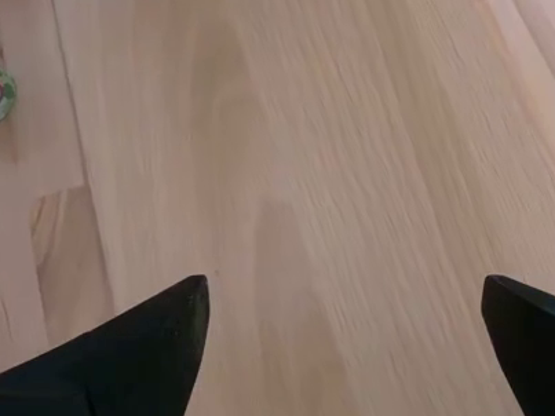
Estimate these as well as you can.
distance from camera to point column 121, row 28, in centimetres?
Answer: Depth: 22 centimetres.
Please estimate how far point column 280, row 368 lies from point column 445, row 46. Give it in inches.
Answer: roughly 6 inches
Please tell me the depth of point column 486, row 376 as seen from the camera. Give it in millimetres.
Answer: 167 millimetres or so.
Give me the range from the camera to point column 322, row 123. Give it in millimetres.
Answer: Approximately 198 millimetres.
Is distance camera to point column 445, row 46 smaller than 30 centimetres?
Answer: Yes
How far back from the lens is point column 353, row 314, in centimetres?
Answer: I'd say 18 centimetres.
